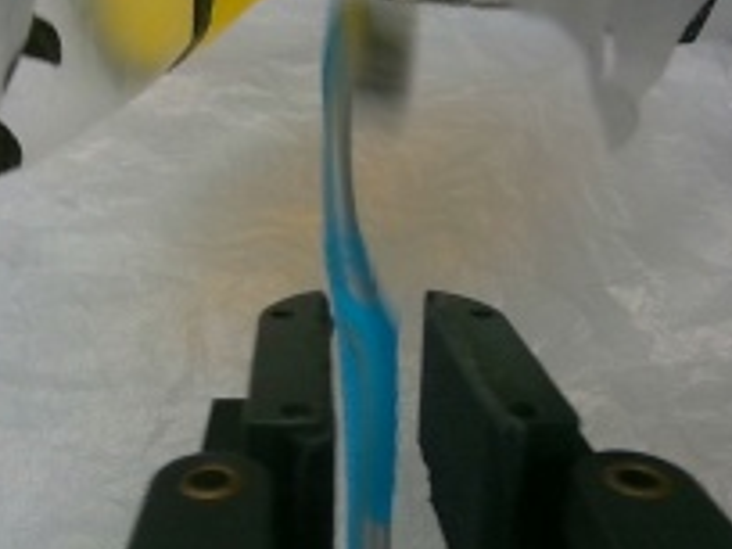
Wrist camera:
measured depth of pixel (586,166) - 22.1 centimetres
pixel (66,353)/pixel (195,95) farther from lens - pixel (195,95)
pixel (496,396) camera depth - 7.5 centimetres
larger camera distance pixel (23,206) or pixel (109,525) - pixel (23,206)
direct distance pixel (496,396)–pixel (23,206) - 17.0 centimetres
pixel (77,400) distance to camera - 17.0 centimetres
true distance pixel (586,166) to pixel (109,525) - 15.4 centimetres
